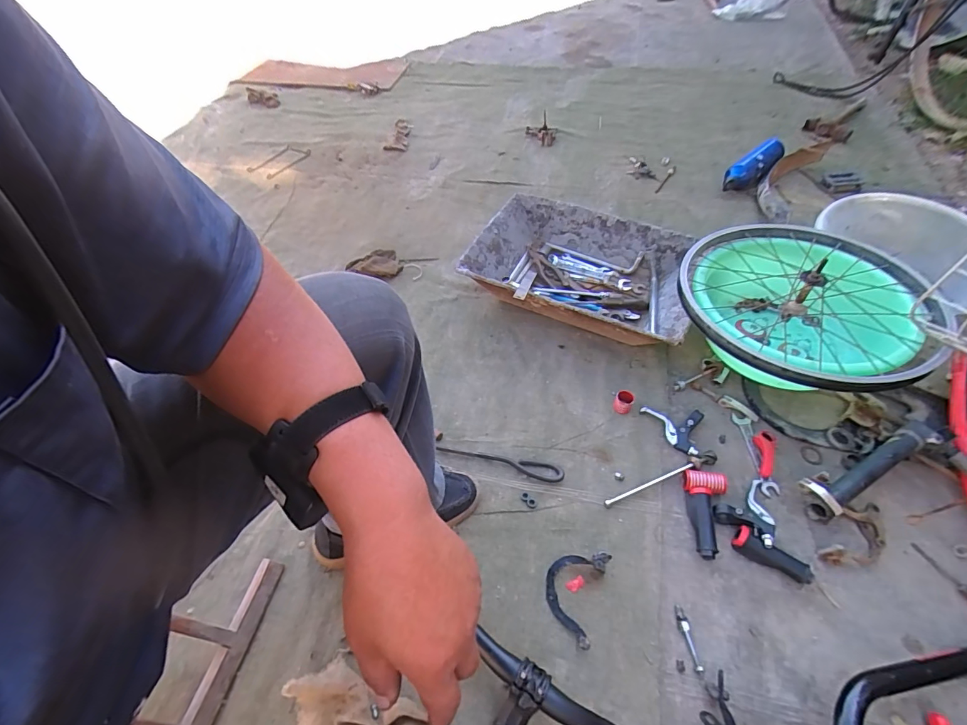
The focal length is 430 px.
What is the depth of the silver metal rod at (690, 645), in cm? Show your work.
Endpoints: (678, 605), (700, 677)
True size ≈ 10.3 cm
Apparent size = sqrt((700 - 678)^2 + (677 - 605)^2) = 75 px
Distance = focal length * true size / apparent size = 430 * 10.3 / 75 = 59.1 cm
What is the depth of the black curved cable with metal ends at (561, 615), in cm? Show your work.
Endpoints: (605, 552), (581, 649)
True size ≈ 14.6 cm
Apparent size = sqrt((605 - 581)^2 + (649 - 552)^2) = 100 px
Distance = focal length * true size / apparent size = 430 * 14.6 / 100 = 62.8 cm
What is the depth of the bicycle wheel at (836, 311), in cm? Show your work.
Endpoints: (678, 272), (951, 353)
True size ≈ 48.4 cm
Apparent size = sqrt((951 - 678)^2 + (353 - 272)^2) = 285 px
Distance = focal length * true size / apparent size = 430 * 48.4 / 285 = 73.0 cm
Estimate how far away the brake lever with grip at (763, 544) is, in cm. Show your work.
Endpoints: (712, 510), (813, 576)
True size ≈ 18.3 cm
Apparent size = sqrt((813 - 712)^2 + (576 - 510)^2) = 121 px
Distance = focal length * true size / apparent size = 430 * 18.3 / 121 = 65.0 cm
